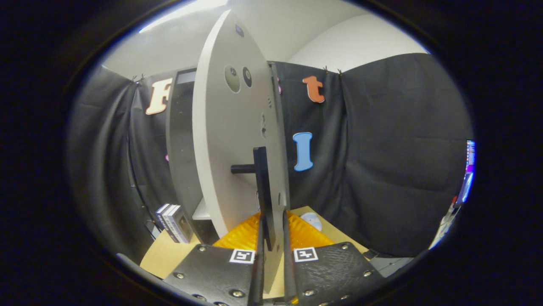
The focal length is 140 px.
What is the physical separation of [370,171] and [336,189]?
1.180 feet

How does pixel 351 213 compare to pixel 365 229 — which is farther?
pixel 351 213

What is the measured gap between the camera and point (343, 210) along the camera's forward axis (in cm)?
110.5

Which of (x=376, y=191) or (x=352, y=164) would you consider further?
(x=352, y=164)

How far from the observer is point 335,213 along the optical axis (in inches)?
45.01

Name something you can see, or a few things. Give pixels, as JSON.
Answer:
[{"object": "bench", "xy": [163, 254]}]

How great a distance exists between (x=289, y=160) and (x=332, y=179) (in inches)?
17.38

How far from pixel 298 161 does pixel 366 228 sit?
902mm

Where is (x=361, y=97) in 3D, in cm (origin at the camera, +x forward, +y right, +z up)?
(82.5, 67.3, 54.5)

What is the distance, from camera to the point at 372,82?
27.04 inches

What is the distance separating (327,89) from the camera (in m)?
0.932

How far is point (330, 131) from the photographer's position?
98.7cm

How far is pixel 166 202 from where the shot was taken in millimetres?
700

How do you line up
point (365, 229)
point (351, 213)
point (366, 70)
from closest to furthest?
point (366, 70), point (365, 229), point (351, 213)

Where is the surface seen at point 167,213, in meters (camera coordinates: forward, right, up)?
(0.502, -0.557, -0.329)

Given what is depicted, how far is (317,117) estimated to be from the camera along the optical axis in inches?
37.12

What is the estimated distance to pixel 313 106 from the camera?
3.027 ft

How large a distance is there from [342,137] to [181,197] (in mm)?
1134
